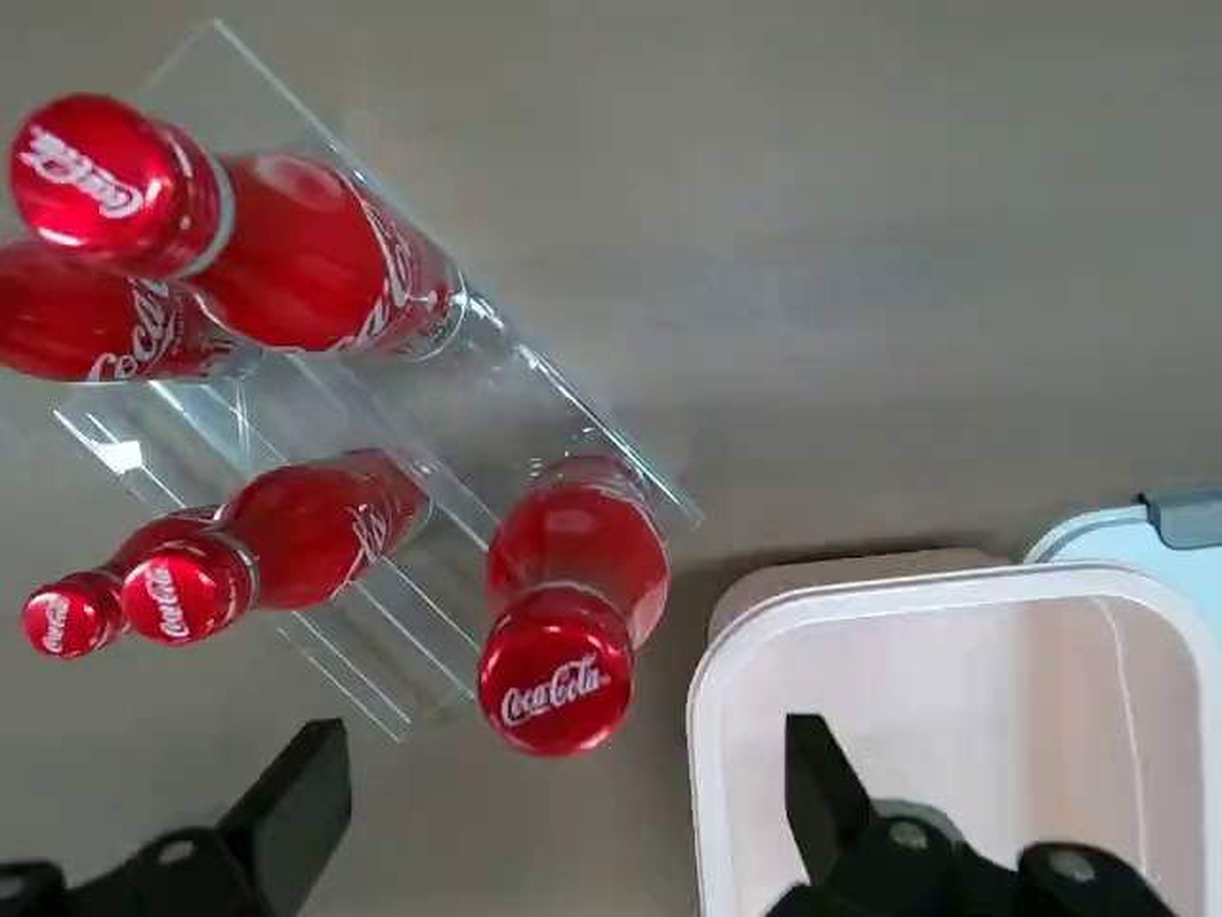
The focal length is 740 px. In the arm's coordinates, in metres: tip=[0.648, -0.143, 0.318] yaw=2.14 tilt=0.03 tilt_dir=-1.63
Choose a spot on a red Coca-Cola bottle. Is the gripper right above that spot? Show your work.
Red Coca-Cola bottle: pixel (302, 530)
Where the gripper would land: (573, 720)
Gap right in the image: about -0.098 m
Gap up in the image: about 0.023 m
Image right, in the arm's axes = (cos(yaw), sin(yaw)) = (cos(2.14), sin(2.14)) = (-0.539, 0.842)
Image up, in the arm's axes = (-sin(yaw), cos(yaw)) = (-0.842, -0.539)
Move = gap right * image right + gap up * image up = -0.098 * (-0.539, 0.842) + 0.023 * (-0.842, -0.539) = (0.033, -0.095) m
Goal = tip + move = (0.648, -0.143) + (0.033, -0.095) = (0.681, -0.238) m
Length of the move = sqrt(0.033^2 + (-0.095)^2) = 0.101 m
Lined up (within 0.02 m)? 0.101 >= 0.02, so no
